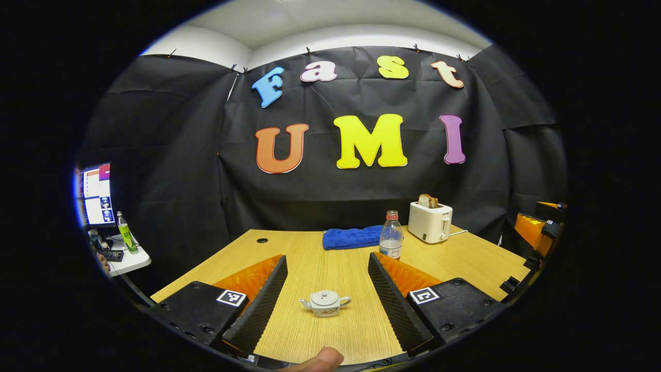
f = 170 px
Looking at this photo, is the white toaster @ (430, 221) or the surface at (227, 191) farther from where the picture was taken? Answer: The surface at (227, 191) is further away.
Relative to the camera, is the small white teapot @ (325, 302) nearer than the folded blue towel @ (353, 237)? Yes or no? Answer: Yes.
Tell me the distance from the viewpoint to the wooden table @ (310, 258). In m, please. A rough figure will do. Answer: The wooden table @ (310, 258) sits about 0.53 m away.
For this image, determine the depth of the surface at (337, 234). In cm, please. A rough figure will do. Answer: Roughly 68 cm.
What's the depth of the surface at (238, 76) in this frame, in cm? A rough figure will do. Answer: About 83 cm.
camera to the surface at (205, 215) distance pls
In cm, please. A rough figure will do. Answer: I'd say 72 cm.
